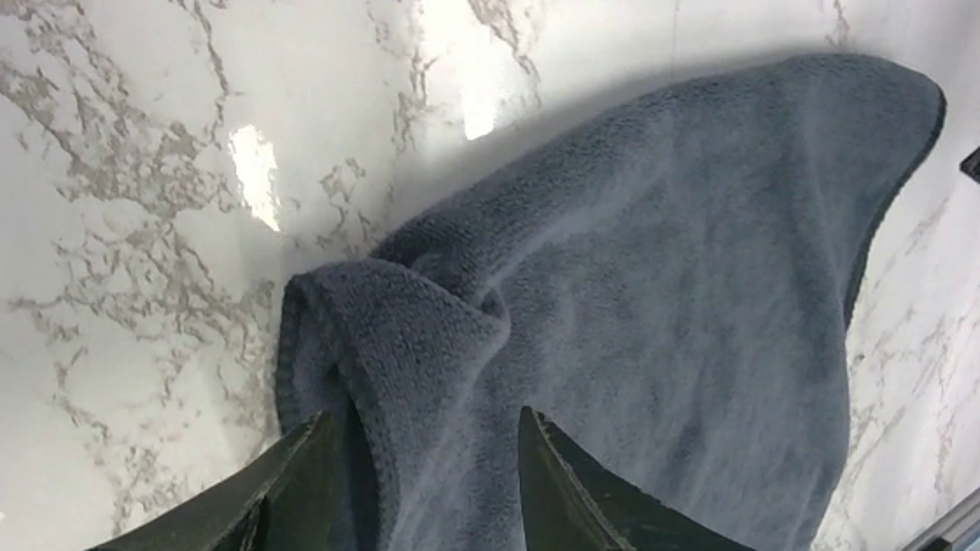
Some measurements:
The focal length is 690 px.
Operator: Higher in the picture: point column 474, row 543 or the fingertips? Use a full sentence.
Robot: In the picture, the fingertips appear higher than point column 474, row 543.
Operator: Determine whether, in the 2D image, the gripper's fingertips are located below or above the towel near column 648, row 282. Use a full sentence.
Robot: The gripper's fingertips appear below the towel near column 648, row 282 in the 2D image.
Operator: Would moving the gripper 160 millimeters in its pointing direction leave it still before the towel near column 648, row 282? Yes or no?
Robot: No.
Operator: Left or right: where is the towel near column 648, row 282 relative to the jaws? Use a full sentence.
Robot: With the gripper as reference, the towel near column 648, row 282 sits to the right.
